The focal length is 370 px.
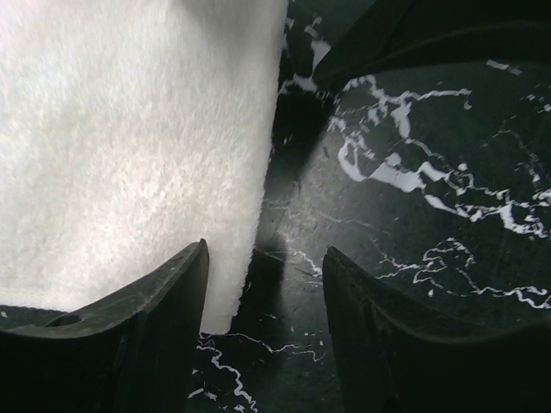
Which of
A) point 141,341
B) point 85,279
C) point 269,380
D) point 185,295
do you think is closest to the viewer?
point 141,341

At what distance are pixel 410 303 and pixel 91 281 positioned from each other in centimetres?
11.6

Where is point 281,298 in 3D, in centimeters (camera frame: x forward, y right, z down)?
(17.8, 0.3, 4.4)

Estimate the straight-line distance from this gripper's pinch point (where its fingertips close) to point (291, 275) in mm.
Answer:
36

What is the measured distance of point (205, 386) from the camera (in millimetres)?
167

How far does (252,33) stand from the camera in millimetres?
166

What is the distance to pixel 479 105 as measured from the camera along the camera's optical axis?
0.214 metres

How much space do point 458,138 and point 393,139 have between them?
0.041 metres

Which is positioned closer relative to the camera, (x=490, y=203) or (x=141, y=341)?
(x=141, y=341)

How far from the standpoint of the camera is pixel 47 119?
0.142 m

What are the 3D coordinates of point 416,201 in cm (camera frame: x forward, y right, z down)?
(20.0, 7.5, -0.2)

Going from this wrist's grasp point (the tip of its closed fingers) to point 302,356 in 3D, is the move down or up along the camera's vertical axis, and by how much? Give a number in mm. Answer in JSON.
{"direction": "down", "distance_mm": 52}

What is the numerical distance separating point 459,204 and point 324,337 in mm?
105

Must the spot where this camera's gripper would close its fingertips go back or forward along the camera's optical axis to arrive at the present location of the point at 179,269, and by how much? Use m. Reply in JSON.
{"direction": "back", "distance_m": 0.034}

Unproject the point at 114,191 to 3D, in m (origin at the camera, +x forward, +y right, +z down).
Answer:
(0.145, -0.064, -0.006)

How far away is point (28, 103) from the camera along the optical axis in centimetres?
14.0

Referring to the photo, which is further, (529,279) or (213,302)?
(529,279)

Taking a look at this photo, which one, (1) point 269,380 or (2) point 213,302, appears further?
(1) point 269,380

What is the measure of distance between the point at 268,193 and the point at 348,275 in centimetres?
7.9

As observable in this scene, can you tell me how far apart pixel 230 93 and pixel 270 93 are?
0.066 feet

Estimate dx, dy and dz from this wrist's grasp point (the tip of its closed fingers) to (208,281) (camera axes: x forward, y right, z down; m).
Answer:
(0.003, -0.023, 0.011)

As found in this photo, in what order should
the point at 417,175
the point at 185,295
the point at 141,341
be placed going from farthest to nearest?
the point at 417,175, the point at 185,295, the point at 141,341

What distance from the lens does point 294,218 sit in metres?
0.182

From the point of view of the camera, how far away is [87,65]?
0.147 m

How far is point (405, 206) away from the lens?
7.81 inches

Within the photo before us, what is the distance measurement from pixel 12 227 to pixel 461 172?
218 mm

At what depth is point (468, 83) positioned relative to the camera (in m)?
0.214
